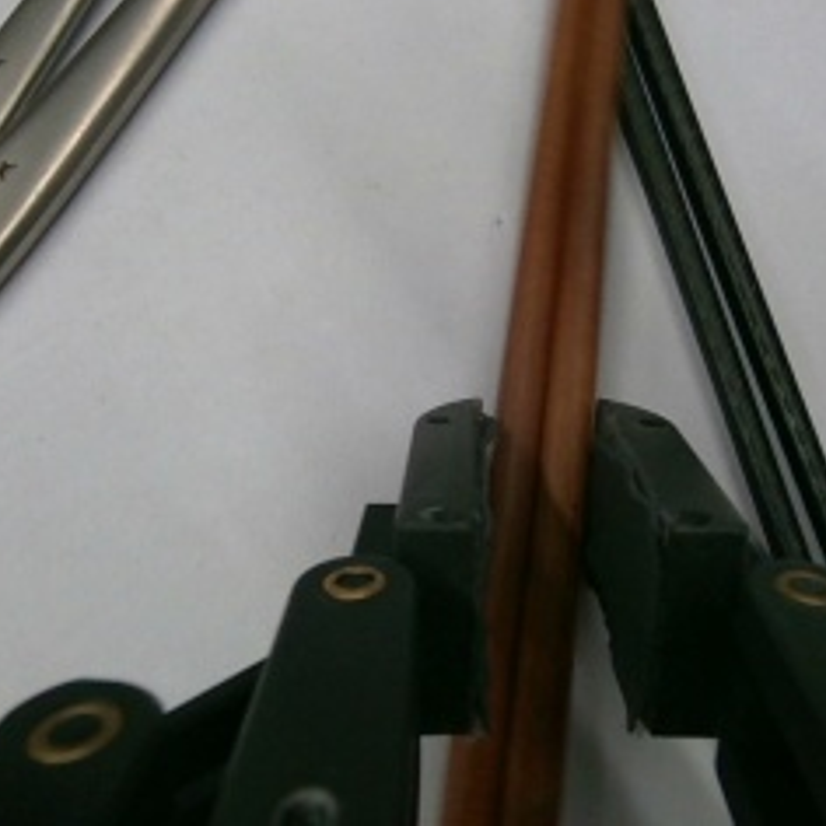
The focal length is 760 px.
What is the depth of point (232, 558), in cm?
11.0
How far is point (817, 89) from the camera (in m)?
0.134
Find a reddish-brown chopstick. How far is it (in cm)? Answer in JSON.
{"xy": [547, 390], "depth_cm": 9.4}
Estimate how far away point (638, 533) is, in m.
0.074
